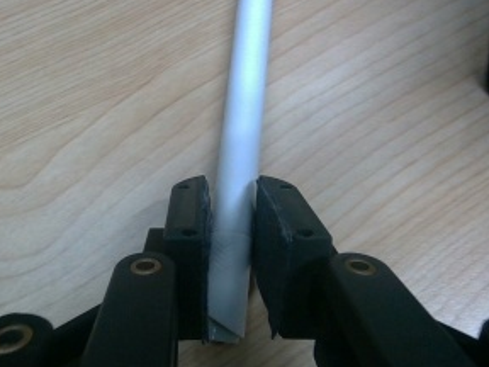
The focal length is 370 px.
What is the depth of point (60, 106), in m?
0.14
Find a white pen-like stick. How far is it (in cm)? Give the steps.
Pixel: (238, 170)
Edges: (219, 165), (256, 168)
Apparent size = sqrt((256 - 219)^2 + (168 - 165)^2) = 37 px
Physical size ≈ 1.0 cm
Distance = focal length * physical size / apparent size = 370 * 1.0 / 37 = 10.0 cm
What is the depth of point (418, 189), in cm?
11.4
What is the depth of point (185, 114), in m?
0.13
